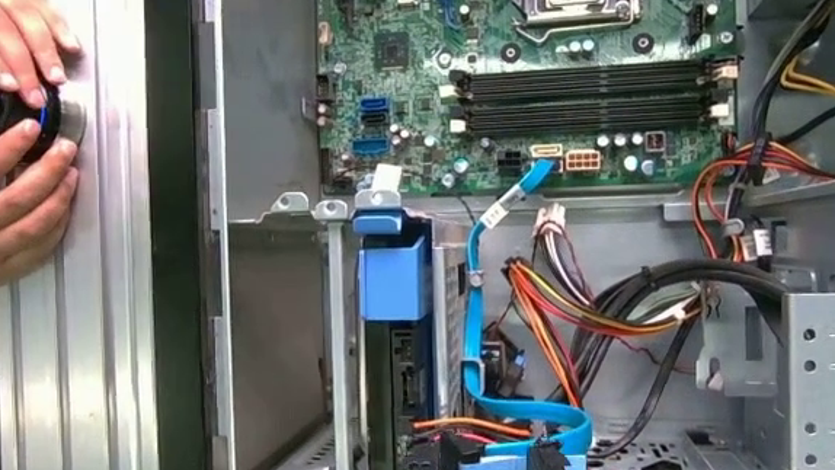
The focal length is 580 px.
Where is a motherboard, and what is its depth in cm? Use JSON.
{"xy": [502, 32], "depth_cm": 34.8}
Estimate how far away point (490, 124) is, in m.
0.34
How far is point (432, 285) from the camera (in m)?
0.23
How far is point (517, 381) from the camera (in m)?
0.35
